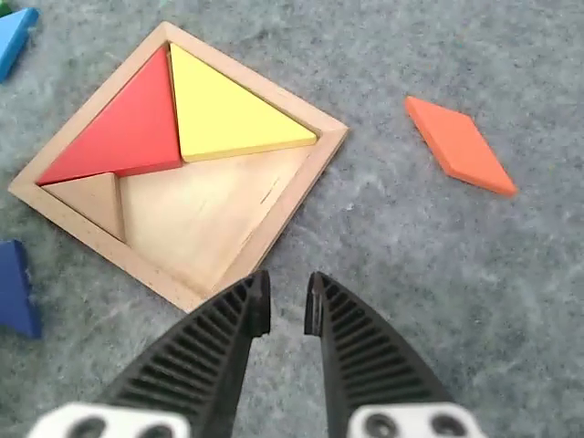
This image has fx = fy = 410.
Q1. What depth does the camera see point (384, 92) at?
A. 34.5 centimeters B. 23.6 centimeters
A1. B

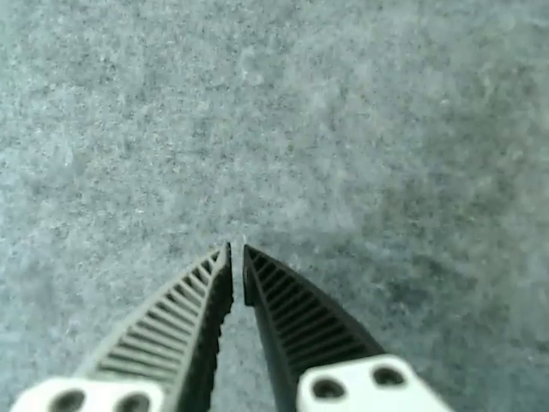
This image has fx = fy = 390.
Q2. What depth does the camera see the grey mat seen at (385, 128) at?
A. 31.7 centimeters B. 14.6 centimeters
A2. B

